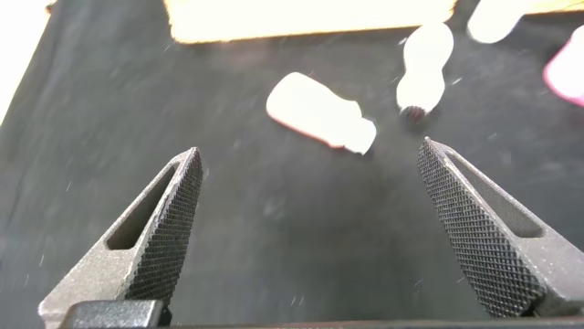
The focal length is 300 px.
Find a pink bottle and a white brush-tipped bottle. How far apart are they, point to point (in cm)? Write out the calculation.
Pink bottle: at (564, 68), depth: about 34.2 cm
White brush-tipped bottle: at (429, 46), depth: about 35.0 cm
Offset across the image: about 15.7 cm
Depth offset = 35.0 - 34.2 = 0.8 cm
Total distance = sqrt(offset across the image^2 + depth offset^2) = sqrt(15.7^2 + 0.8^2) = 15.7 cm
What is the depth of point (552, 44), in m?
0.399
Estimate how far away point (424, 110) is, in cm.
30.3
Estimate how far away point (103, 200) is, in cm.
28.1
